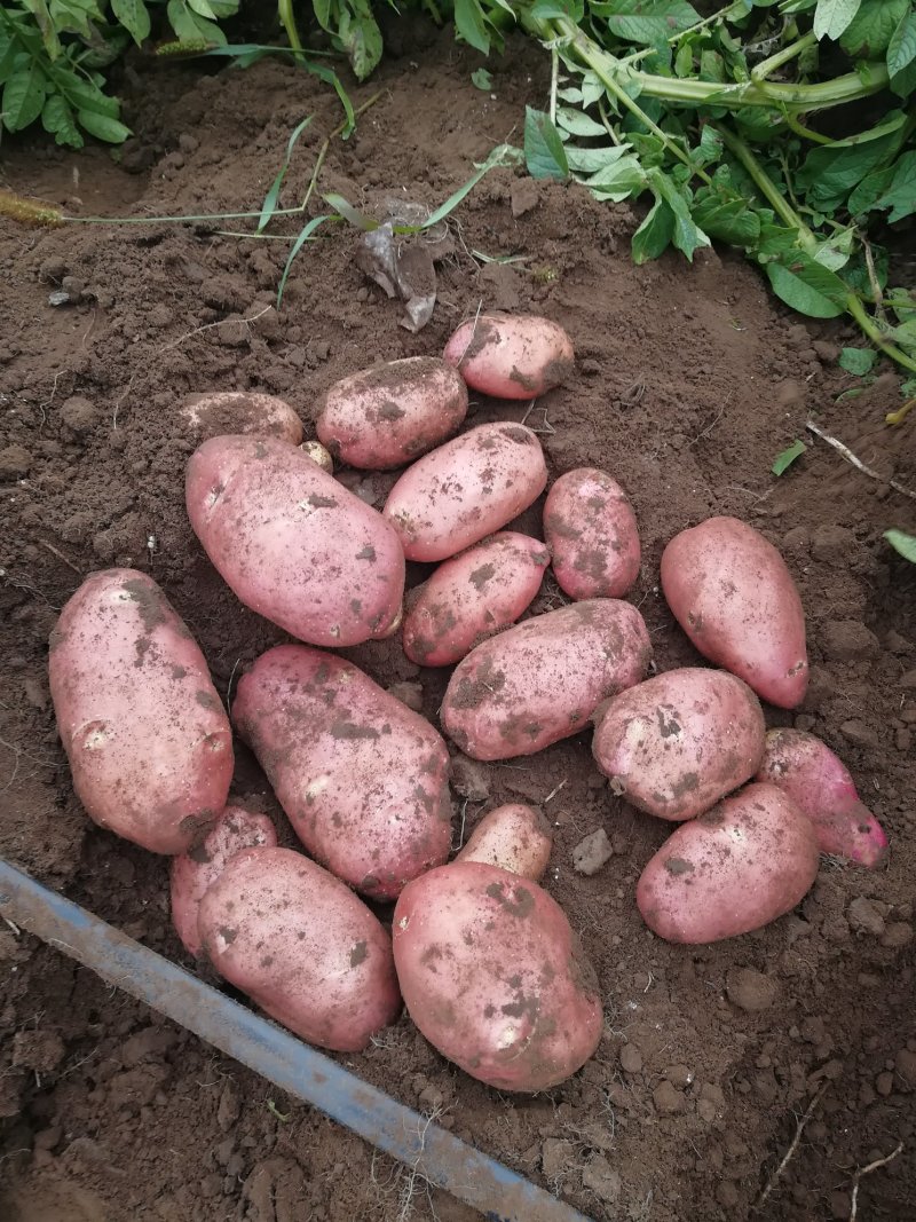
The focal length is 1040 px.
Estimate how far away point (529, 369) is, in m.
0.547
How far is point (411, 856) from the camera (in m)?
0.468
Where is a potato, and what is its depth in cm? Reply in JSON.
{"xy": [140, 712], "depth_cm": 46.1}
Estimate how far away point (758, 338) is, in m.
0.606
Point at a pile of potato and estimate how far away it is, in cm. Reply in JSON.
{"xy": [490, 711], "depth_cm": 49.1}
